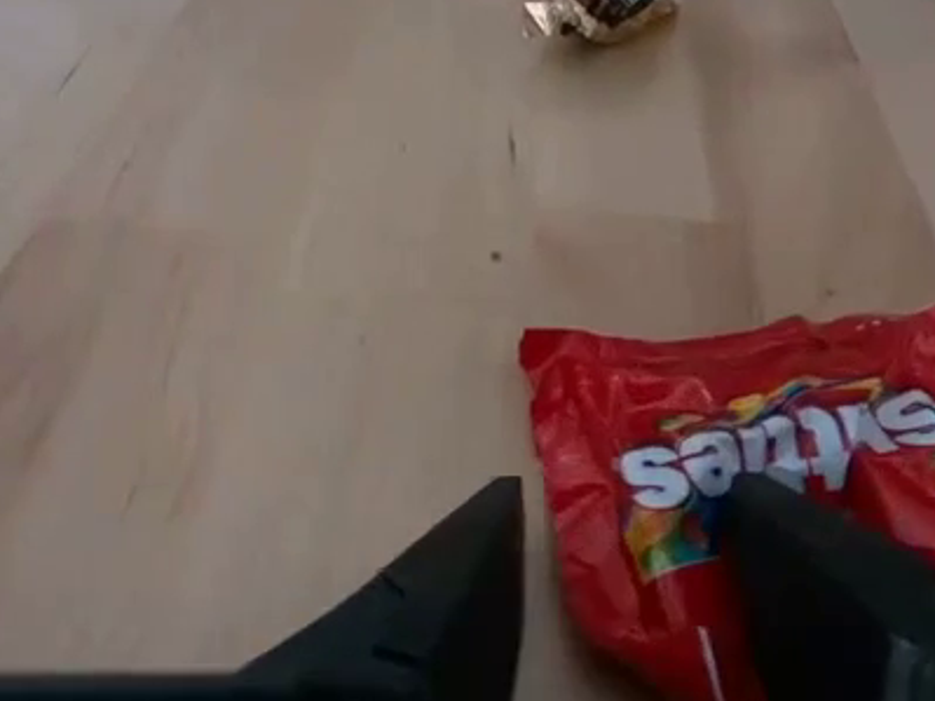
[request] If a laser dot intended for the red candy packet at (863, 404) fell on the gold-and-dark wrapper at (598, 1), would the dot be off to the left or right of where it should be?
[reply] Left
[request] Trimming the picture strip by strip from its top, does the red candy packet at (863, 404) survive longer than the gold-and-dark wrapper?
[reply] Yes
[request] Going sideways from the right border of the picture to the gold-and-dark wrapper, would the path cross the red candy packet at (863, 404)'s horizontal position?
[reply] Yes
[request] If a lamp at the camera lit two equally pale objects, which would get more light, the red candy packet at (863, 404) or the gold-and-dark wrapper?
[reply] The red candy packet
